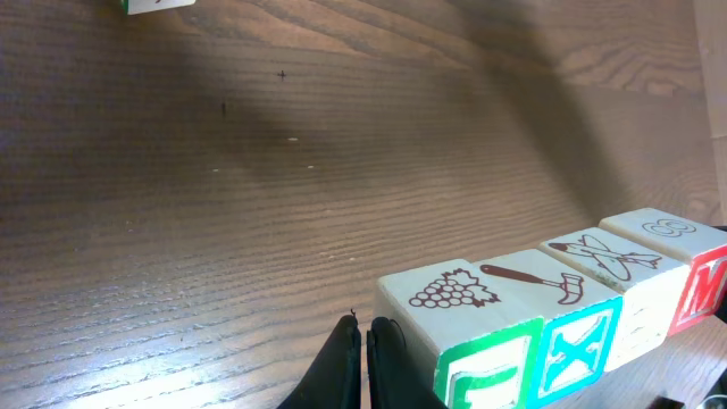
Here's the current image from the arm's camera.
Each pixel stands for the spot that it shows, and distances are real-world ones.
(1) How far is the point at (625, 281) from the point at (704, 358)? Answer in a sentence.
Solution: My estimate is 68.4 cm.
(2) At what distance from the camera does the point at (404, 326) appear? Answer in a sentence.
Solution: It's 8.6 cm away.
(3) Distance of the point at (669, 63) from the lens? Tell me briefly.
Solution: Around 58.4 cm.
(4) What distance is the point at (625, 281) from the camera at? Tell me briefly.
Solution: Approximately 10.5 cm.
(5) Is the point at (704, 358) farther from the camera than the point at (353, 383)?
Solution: yes
